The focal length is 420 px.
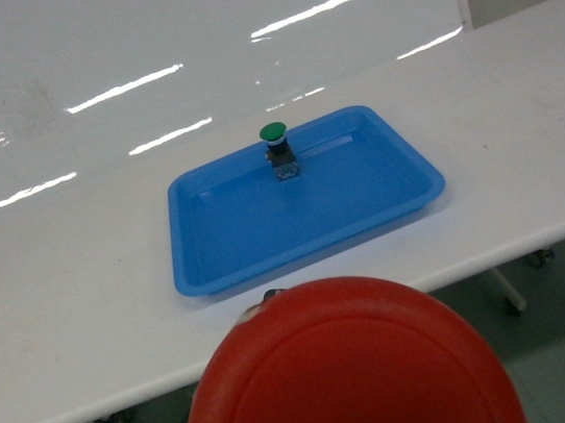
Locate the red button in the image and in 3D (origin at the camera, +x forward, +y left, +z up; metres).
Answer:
(355,381), at (0.070, -0.013, -0.029)

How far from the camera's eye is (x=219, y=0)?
0.741 metres

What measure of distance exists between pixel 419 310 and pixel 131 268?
0.536 meters

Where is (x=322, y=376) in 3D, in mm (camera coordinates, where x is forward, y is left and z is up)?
(71, -7, -29)

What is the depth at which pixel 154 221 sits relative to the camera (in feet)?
2.050

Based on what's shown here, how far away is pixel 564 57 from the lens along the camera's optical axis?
0.641 meters

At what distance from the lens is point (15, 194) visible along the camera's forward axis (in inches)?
31.03

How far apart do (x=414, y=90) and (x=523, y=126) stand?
0.196 meters

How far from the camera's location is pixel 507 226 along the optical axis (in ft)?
1.412

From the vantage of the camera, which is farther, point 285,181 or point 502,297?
point 502,297

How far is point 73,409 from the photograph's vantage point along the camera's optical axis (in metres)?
0.419

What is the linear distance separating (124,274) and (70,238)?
0.177 m

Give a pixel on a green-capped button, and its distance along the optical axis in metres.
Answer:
(278, 146), 0.566 metres

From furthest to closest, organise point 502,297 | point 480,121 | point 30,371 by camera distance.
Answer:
point 502,297 > point 480,121 > point 30,371

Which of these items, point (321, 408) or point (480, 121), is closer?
point (321, 408)

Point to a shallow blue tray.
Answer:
[355, 215]

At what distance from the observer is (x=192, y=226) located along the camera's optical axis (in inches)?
22.77

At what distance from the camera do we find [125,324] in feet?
1.595

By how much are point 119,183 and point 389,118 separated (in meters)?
0.476

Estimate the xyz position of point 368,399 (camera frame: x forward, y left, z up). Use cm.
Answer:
(6.9, -1.4, -3.2)
